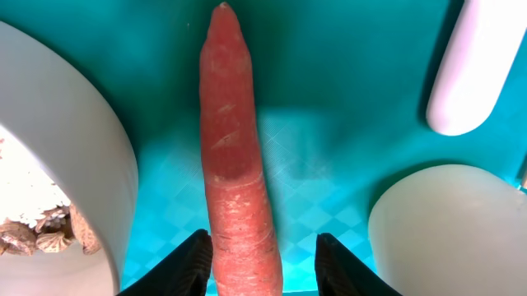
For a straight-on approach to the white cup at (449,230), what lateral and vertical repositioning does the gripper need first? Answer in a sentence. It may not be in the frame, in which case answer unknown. Pointing the fingers straight at the white cup at (449,230) calls for a shift of 6.4 centimetres right and 0.8 centimetres up.
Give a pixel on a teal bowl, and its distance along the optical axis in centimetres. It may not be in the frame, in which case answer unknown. unknown
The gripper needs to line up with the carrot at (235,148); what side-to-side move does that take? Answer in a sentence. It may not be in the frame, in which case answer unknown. Relative to the jaws, the side-to-side position of the carrot at (235,148) is 0.8 centimetres left.
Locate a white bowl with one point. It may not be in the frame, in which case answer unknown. (90,141)
